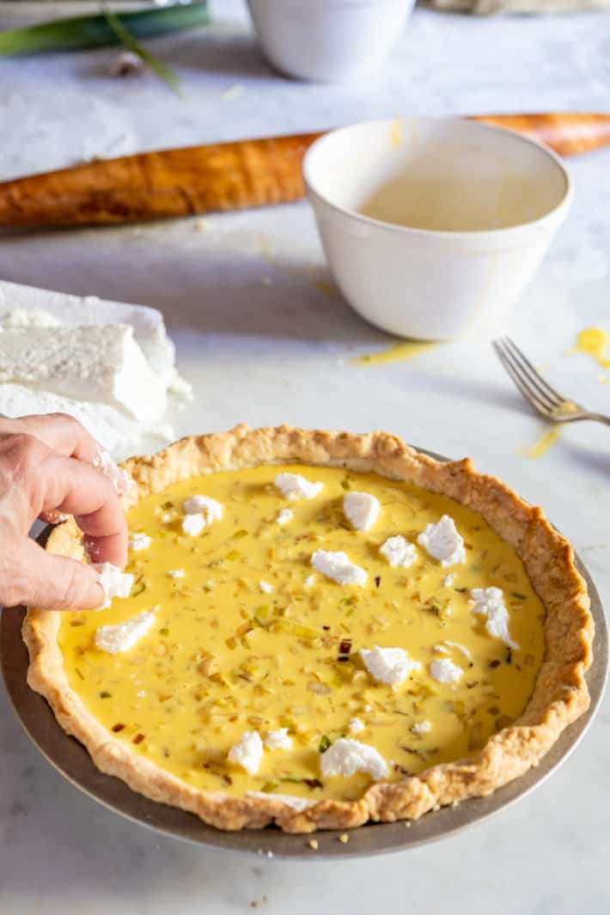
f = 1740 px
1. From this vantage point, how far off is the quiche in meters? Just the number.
0.736
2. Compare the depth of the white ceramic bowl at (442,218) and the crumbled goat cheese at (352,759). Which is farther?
white ceramic bowl
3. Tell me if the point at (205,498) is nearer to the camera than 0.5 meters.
No.
